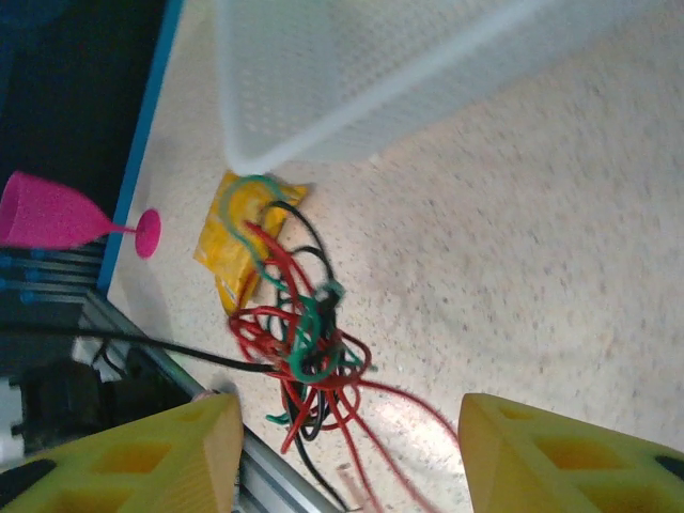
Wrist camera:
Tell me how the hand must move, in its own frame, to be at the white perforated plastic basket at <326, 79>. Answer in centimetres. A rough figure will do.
left by 2 cm / up by 5 cm / forward by 35 cm

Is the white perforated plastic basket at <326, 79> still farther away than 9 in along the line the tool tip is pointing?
yes

